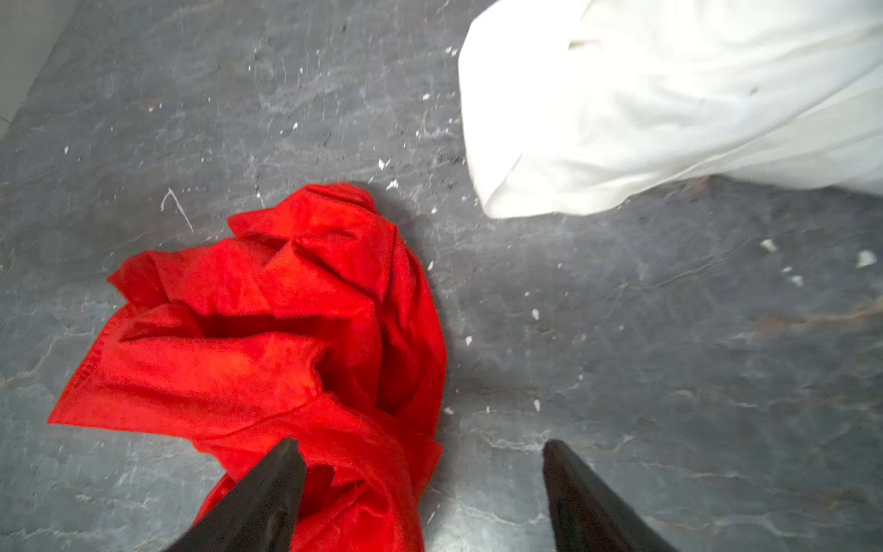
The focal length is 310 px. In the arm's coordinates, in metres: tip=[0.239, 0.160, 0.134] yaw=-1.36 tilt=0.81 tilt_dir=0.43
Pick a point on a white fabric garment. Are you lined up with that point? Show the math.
White fabric garment: pixel (617, 96)
Where the gripper would land, going straight down: (460, 413)
Error right in the image ~ 0.104 m
Error up in the image ~ 0.162 m
Image right, in the arm's axes = (cos(yaw), sin(yaw)) = (cos(-1.36), sin(-1.36)) = (0.209, -0.978)
Image up, in the arm's axes = (-sin(yaw), cos(yaw)) = (0.978, 0.209)
Move = error right * image right + error up * image up = 0.104 * (0.209, -0.978) + 0.162 * (0.978, 0.209) = (0.180, -0.068) m
Goal = tip + move = (0.239, 0.160) + (0.180, -0.068) = (0.419, 0.092) m
Length of the move = sqrt(0.180**2 + (-0.068)**2) = 0.192 m
Lined up (within 0.02 m)? 0.192 >= 0.02, so no
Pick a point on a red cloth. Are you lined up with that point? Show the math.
Red cloth: pixel (320, 300)
Where the gripper would land, going straight down: (460, 413)
Error right in the image ~ -0.088 m
Error up in the image ~ 0.070 m
Image right, in the arm's axes = (cos(yaw), sin(yaw)) = (cos(-1.36), sin(-1.36)) = (0.209, -0.978)
Image up, in the arm's axes = (-sin(yaw), cos(yaw)) = (0.978, 0.209)
Move = error right * image right + error up * image up = -0.088 * (0.209, -0.978) + 0.070 * (0.978, 0.209) = (0.050, 0.101) m
Goal = tip + move = (0.239, 0.160) + (0.050, 0.101) = (0.289, 0.261) m
Length of the move = sqrt(0.050**2 + 0.101**2) = 0.113 m
Lined up (within 0.02 m)? 0.113 >= 0.02, so no
